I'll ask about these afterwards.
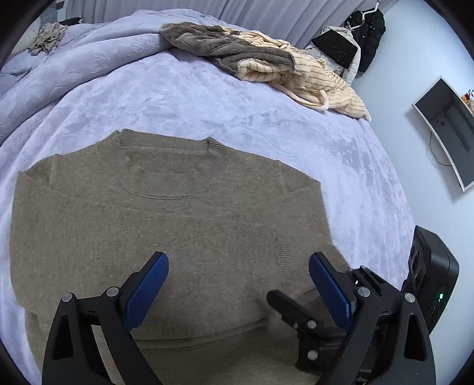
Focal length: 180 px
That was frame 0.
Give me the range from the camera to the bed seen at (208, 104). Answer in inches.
Approx. 11.3 in.

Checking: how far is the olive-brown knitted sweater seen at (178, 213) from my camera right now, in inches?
Approx. 7.6 in.

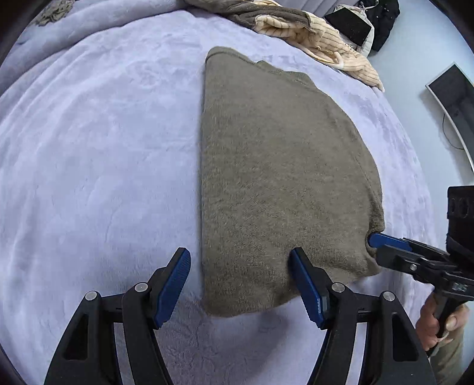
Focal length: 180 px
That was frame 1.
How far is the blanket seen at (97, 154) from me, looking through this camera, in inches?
Approx. 4.7 in.

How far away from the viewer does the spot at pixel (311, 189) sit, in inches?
Approx. 5.7 in.

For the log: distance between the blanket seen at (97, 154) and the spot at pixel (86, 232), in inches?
Approx. 2.5 in.

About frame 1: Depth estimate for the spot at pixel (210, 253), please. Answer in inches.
Approx. 4.4 in.

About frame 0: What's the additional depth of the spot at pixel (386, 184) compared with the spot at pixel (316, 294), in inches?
Approx. 9.0 in.

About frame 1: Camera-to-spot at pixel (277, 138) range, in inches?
Approx. 6.0 in.

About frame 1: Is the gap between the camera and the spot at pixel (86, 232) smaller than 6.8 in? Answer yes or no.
Yes.

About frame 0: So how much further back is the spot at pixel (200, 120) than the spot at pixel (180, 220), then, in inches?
Approx. 2.8 in.

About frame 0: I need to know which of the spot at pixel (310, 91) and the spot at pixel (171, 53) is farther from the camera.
The spot at pixel (310, 91).

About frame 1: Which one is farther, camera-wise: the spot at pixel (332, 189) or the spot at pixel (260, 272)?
The spot at pixel (332, 189).

